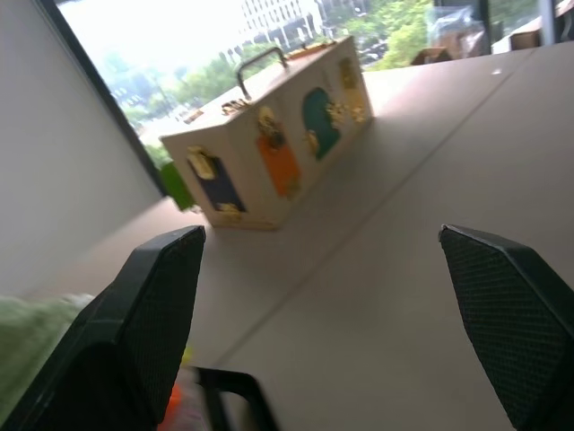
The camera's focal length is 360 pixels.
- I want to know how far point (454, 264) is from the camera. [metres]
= 0.097
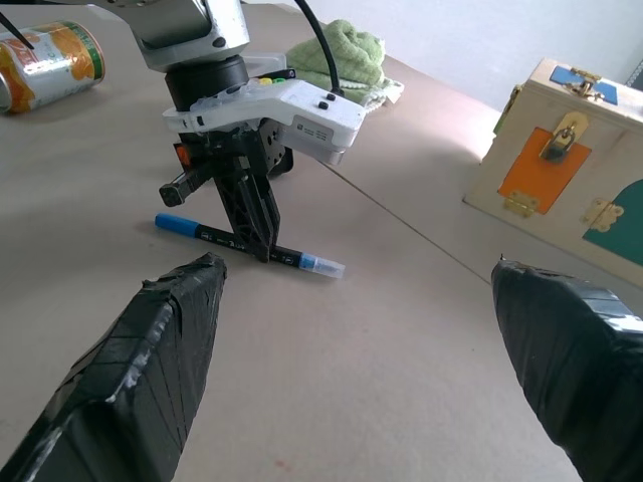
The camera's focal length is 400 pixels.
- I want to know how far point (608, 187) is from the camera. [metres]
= 0.314
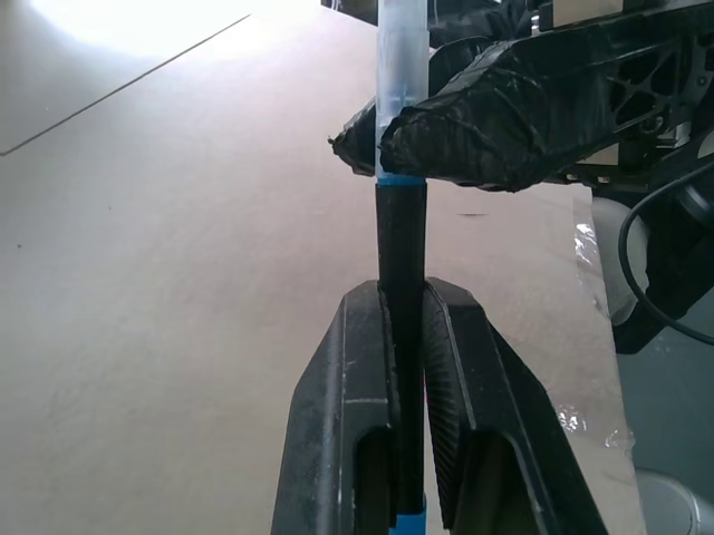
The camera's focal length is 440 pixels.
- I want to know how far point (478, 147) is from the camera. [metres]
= 0.075
